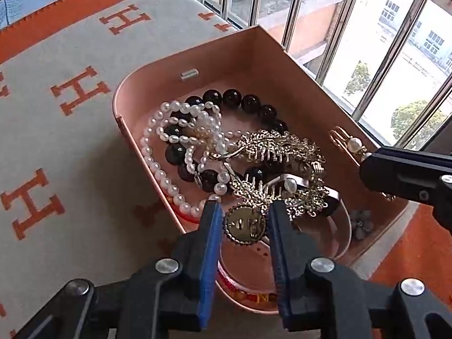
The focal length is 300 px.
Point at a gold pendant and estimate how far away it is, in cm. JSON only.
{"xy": [245, 224], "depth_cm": 13.2}
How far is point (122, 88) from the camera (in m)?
0.182
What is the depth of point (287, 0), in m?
0.668
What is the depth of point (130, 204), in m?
0.187
